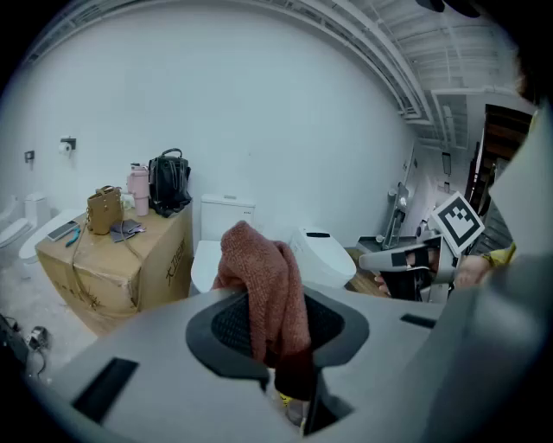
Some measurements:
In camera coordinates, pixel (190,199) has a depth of 31.1 in.
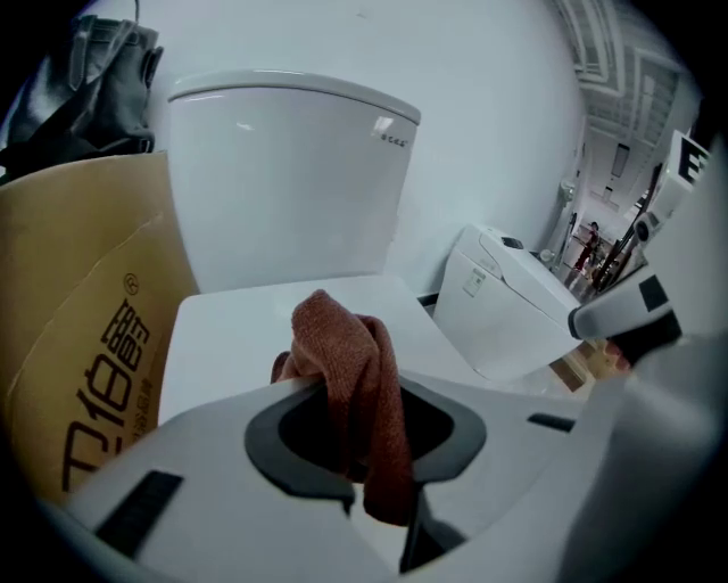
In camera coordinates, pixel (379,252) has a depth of 12.6 in.
